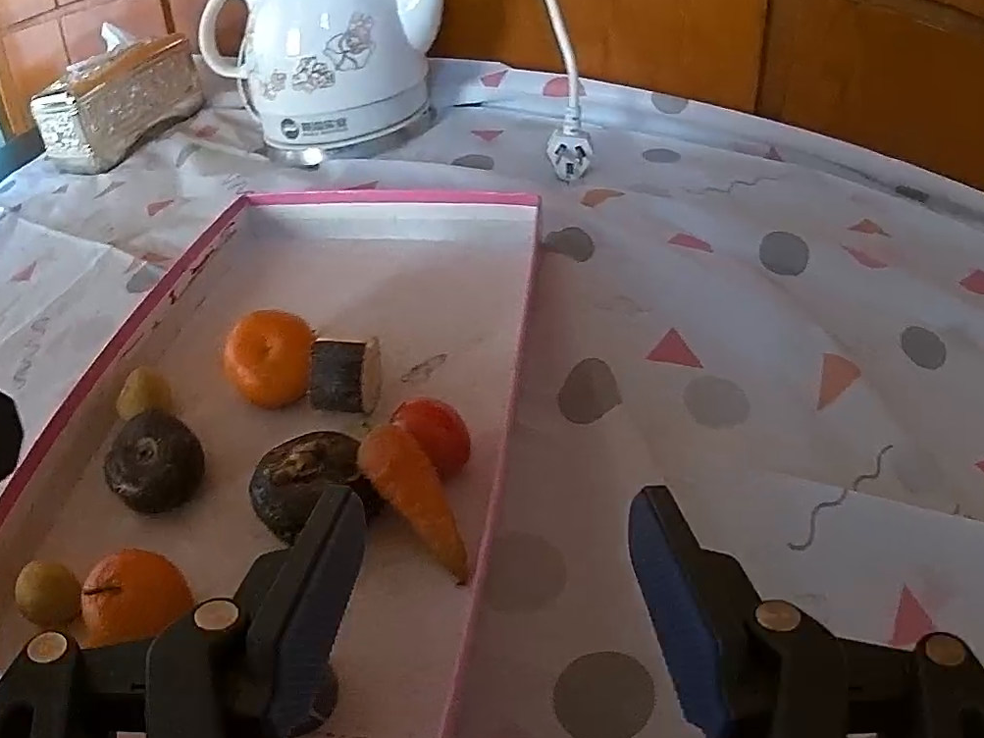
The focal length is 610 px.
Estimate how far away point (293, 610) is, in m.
0.077
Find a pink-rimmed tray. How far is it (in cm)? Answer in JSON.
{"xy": [429, 273], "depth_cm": 31.7}
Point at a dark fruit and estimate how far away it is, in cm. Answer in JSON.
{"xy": [156, 458], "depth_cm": 19.8}
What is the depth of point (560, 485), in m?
0.216
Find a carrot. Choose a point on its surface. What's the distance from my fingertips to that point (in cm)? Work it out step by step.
Where the fingertips would meet: pixel (499, 502), depth: about 12.9 cm
Carrot: pixel (390, 458), depth: about 18.7 cm
Forward = object depth - fingertip depth = 18.7 - 12.9 = 5.8 cm
Right of the fingertips: about -3.4 cm
Down from the fingertips: about 0.2 cm
Straight-line distance = sqrt(forward^2 + right^2 + down^2) = sqrt(5.8^2 + (-3.4)^2 + 0.2^2) = 6.7 cm
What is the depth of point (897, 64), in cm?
36.1
